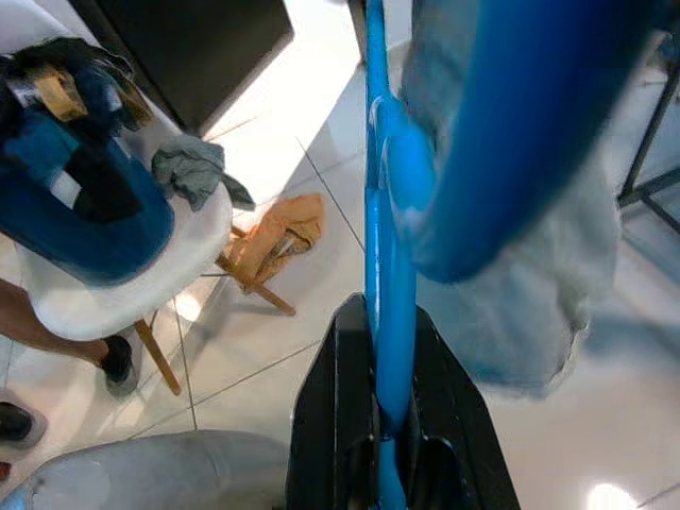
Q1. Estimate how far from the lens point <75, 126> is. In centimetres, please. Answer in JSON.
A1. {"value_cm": 58.1}

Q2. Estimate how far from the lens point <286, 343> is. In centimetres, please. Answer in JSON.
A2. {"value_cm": 105.8}

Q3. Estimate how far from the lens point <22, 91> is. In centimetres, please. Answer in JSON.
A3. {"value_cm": 53.5}

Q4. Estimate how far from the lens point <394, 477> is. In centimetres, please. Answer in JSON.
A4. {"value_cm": 7.1}

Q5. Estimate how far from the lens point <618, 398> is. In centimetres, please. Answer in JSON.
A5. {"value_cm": 80.3}

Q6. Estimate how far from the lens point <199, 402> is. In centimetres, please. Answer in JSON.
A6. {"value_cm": 103.7}

